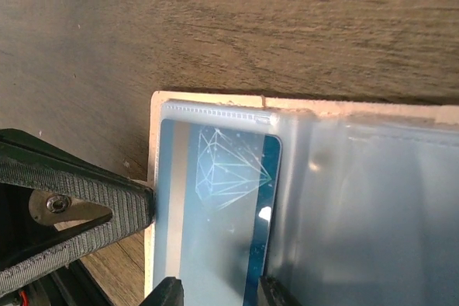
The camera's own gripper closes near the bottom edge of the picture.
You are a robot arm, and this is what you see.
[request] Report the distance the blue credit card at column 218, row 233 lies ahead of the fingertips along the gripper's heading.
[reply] 0.6 inches
